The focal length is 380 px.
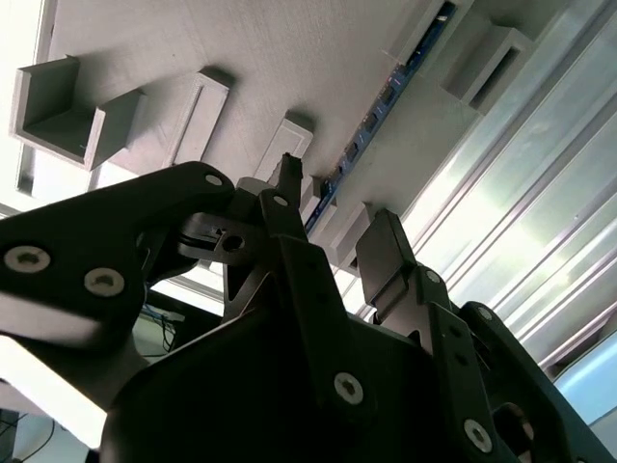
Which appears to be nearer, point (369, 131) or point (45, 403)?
point (45, 403)

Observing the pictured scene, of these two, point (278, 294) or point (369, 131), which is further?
point (369, 131)

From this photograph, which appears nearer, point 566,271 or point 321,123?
point 321,123

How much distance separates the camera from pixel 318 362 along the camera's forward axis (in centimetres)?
6.8

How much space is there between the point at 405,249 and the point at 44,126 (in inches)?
6.96

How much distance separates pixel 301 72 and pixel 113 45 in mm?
94

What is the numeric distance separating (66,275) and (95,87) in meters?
0.171

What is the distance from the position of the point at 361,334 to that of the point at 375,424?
2.3 cm

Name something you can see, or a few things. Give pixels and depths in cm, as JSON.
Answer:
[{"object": "grey holder plate", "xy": [241, 58], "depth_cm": 18.9}]

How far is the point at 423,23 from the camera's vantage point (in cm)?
16.2

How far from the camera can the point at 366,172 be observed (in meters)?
0.219

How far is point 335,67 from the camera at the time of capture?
19.0 cm

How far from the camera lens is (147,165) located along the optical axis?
0.219 metres

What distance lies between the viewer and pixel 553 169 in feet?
0.730

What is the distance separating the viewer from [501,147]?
0.216m

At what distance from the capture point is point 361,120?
0.204 meters

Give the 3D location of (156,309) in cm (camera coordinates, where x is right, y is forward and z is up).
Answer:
(-42.9, 108.3, -22.9)

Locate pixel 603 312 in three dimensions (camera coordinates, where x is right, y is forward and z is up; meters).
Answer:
(0.217, 0.277, -0.061)
